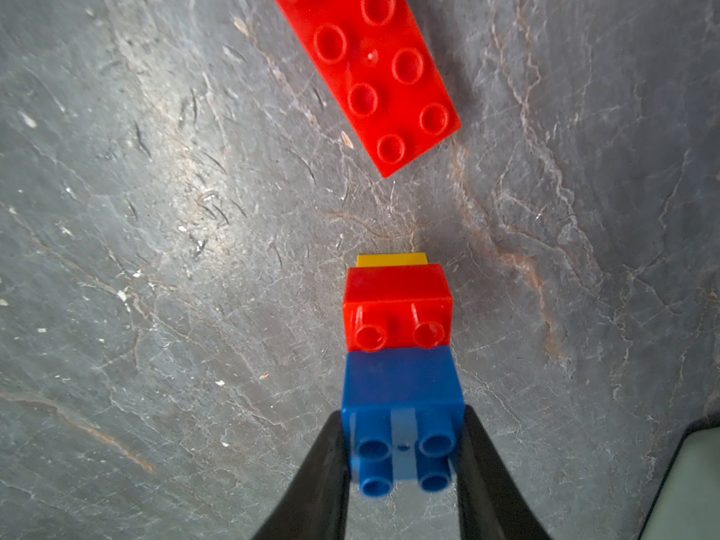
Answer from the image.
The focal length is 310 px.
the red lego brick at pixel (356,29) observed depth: 9.0 centimeters
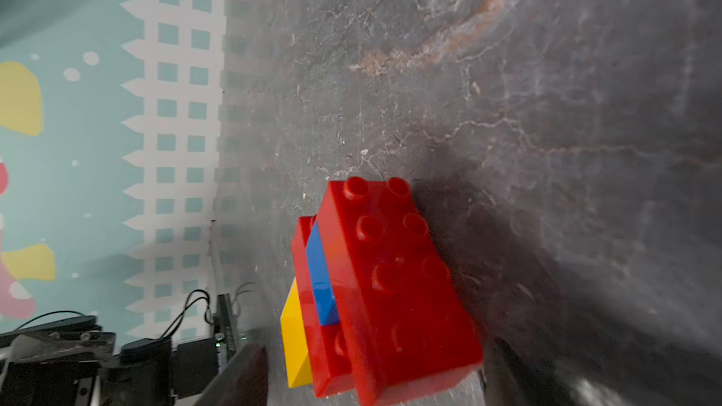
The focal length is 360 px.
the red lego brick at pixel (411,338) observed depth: 9.5 centimeters
